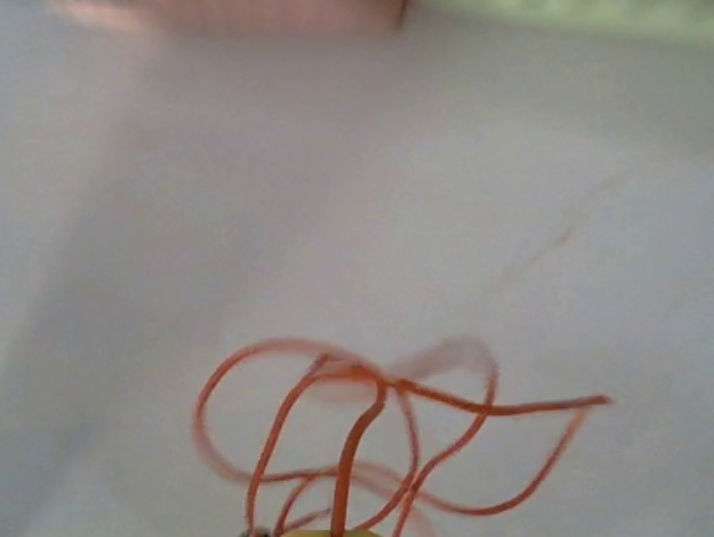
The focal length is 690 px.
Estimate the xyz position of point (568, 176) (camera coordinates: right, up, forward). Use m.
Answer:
(0.063, 0.027, 0.210)

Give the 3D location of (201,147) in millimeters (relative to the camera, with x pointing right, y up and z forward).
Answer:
(-68, 52, 301)

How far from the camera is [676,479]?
0.605 ft

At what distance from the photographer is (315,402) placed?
25.4 centimetres

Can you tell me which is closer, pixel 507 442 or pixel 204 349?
pixel 507 442

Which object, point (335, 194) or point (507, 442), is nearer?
point (507, 442)

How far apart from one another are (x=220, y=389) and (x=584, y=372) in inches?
5.80

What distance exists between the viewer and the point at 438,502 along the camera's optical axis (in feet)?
0.727

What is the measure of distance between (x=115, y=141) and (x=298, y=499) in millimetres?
194

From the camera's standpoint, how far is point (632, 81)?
0.666 feet

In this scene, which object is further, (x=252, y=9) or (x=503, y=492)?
(x=252, y=9)

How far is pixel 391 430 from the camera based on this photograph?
235 millimetres

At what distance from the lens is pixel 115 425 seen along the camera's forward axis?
317mm

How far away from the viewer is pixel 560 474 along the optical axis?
0.202 meters

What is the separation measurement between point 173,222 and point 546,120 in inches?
6.62

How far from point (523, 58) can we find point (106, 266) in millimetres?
215

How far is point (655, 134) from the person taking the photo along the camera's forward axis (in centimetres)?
19.8
